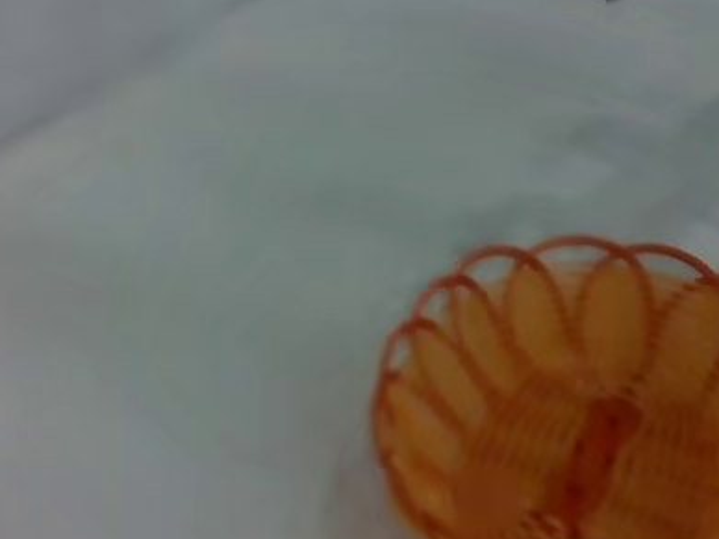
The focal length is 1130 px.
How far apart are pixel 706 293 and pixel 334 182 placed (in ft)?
0.667

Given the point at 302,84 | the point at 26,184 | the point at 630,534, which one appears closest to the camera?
the point at 630,534

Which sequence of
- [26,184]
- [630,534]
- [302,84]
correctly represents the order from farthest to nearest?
[302,84] > [26,184] > [630,534]

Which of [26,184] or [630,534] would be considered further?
[26,184]

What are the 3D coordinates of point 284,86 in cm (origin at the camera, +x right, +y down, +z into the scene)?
(-4.2, -10.3, 64.3)

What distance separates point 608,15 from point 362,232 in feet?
1.127

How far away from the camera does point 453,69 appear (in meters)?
0.681

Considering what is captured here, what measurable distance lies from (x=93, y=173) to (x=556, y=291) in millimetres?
244

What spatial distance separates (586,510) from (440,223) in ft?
0.656

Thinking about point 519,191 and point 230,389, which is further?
point 519,191

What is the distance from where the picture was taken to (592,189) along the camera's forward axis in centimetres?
56.6

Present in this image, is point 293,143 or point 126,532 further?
point 293,143

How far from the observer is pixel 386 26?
72.7cm

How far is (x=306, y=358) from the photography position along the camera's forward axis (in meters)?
0.434

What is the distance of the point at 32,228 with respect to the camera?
0.497m

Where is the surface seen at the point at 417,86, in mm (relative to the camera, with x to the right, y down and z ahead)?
(33, -105, 656)

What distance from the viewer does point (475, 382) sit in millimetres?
387

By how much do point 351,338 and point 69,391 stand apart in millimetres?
111

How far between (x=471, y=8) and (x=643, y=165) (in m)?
0.225

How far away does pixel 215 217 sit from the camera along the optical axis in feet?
1.694

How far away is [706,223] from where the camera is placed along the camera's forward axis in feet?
1.793

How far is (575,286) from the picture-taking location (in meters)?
0.416

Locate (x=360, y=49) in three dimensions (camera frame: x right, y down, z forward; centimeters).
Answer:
(0.0, -13.4, 69.5)
